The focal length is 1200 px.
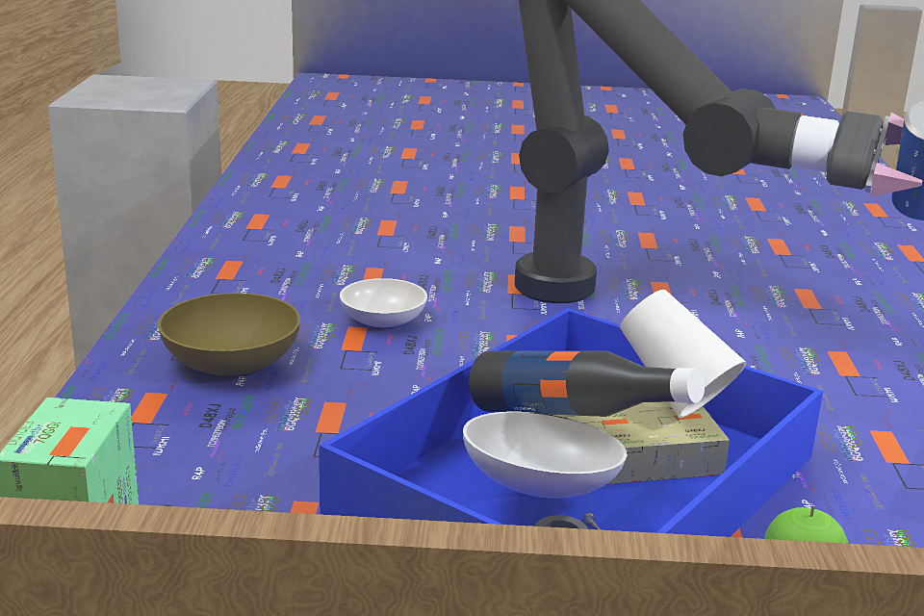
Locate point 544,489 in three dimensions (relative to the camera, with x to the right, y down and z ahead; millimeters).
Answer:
(69, 152, 1007)

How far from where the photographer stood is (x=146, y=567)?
51.2 centimetres

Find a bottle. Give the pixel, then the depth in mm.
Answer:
(576, 383), 1084 mm

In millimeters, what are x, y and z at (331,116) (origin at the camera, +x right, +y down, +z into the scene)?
(-253, -371, 2342)

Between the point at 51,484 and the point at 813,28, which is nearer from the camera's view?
the point at 51,484

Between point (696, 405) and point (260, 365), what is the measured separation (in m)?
0.466

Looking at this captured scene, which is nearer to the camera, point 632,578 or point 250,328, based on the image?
point 632,578

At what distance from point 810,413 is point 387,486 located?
435 mm

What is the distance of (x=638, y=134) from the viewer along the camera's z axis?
2306mm

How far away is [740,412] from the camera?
4.086 feet

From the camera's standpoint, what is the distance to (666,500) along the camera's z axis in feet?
3.703

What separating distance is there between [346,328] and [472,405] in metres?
0.280

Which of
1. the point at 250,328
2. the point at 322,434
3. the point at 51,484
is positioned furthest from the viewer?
the point at 250,328

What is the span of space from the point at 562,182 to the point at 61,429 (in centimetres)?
77.9

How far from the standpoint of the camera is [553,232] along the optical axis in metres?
1.531

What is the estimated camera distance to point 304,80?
2609 mm

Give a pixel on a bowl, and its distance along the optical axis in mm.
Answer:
(543, 451), 1121 mm

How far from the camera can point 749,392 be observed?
1232 mm

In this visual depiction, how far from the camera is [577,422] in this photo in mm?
1125
